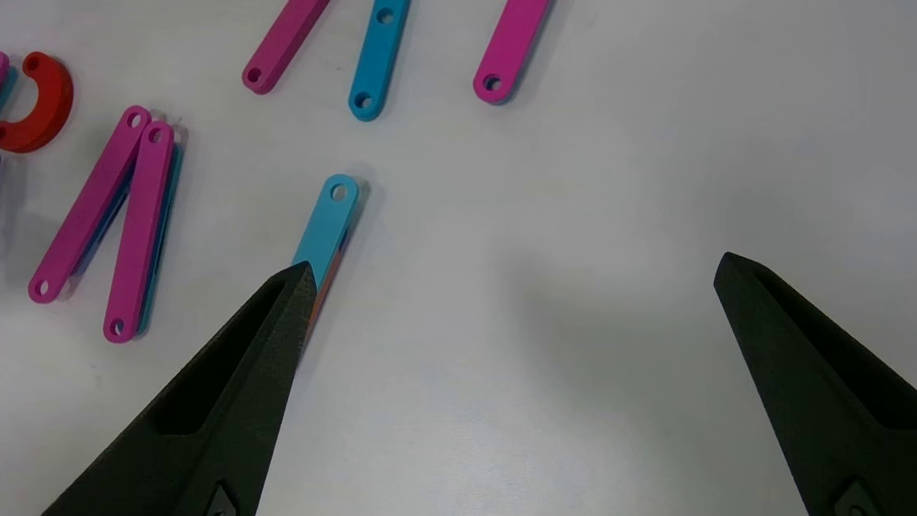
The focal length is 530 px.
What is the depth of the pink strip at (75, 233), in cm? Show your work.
True size ≈ 12.9 cm
Edges: (37, 302), (145, 109)
Size in pixels = √((145 - 37)² + (302 - 109)²) = 221 px
Depth = focal length × true size / size in pixels = 530 × 12.9 / 221 = 30.9 cm
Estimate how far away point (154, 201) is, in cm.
29.4
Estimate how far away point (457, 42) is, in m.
0.283
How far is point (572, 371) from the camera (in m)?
0.243
